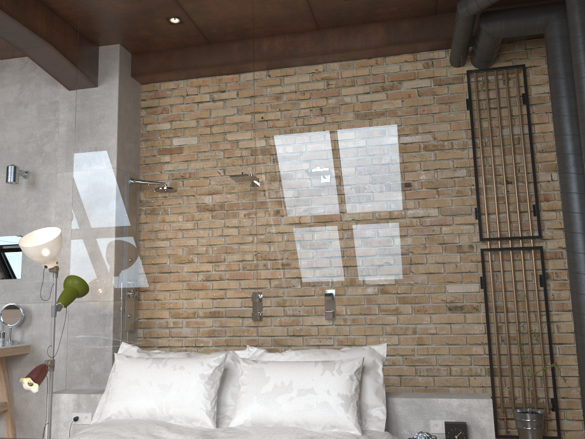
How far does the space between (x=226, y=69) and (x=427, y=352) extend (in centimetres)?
237

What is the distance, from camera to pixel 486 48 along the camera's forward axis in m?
4.30

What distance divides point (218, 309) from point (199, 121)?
1334 millimetres

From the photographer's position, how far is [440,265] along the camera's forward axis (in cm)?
354

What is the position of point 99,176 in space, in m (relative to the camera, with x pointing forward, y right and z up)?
(4.13, -1.42, 0.32)

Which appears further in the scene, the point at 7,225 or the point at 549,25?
the point at 7,225

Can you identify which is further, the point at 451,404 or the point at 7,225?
the point at 7,225

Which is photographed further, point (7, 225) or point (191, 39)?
point (7, 225)

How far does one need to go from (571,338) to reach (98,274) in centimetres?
353

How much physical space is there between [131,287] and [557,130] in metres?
3.15

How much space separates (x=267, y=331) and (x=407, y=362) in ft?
2.99

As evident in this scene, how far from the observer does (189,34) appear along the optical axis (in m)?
4.14

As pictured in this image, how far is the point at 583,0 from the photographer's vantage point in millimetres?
3457

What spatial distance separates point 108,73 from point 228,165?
1233 mm

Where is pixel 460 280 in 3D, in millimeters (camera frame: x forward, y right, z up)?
(3505, 1035, -379)

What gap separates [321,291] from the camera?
3.67 metres

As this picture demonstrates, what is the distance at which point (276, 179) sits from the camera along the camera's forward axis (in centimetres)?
384

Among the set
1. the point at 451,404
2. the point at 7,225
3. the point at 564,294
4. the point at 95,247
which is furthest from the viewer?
the point at 7,225

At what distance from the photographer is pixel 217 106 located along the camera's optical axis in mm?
4010

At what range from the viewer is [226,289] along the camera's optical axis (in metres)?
3.81

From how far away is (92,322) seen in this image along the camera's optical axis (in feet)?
13.1

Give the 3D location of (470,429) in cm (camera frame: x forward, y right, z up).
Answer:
(319, 100, -118)

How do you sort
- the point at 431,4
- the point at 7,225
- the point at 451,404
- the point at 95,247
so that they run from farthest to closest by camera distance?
the point at 7,225 → the point at 95,247 → the point at 431,4 → the point at 451,404
